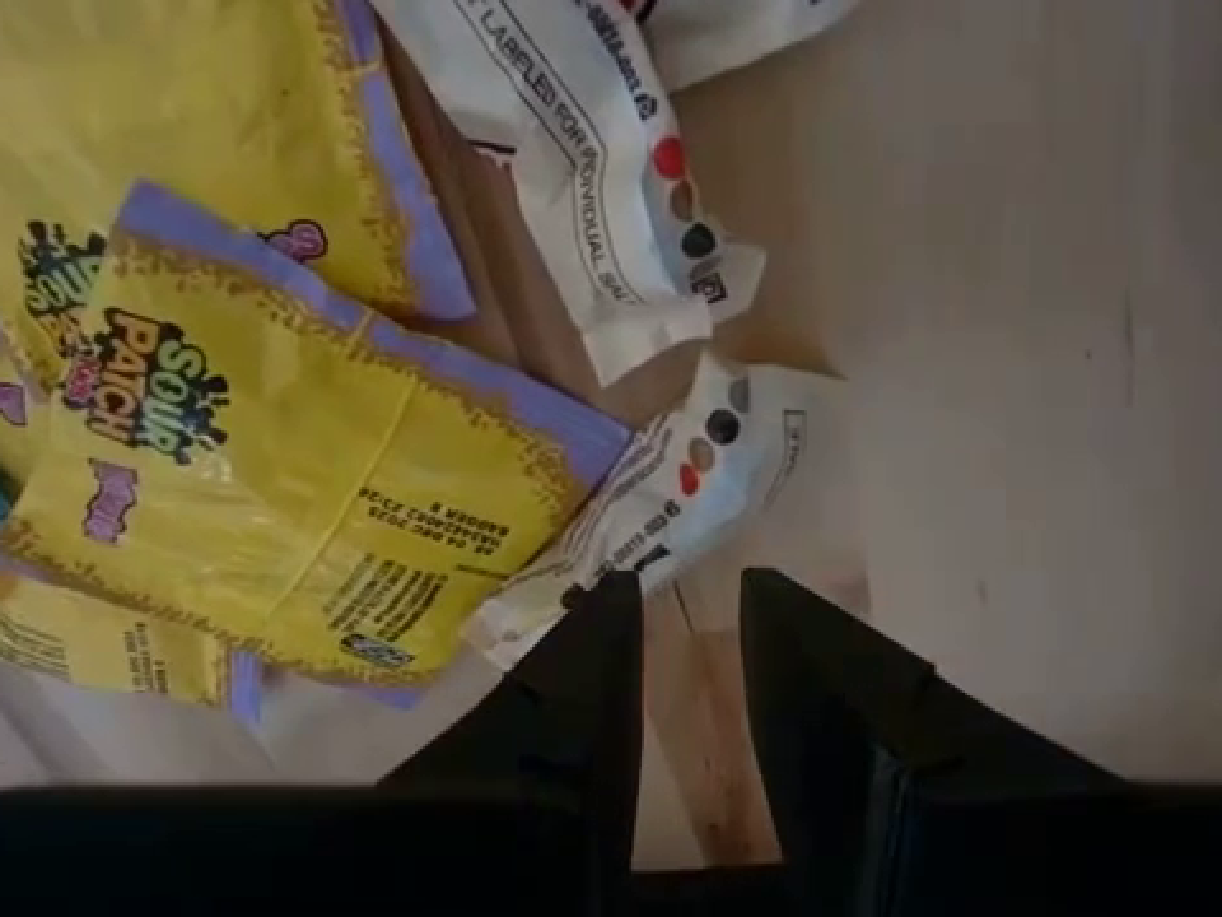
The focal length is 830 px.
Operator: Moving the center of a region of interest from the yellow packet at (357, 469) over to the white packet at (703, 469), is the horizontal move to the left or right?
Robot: right
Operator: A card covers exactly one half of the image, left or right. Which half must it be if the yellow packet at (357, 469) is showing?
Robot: right
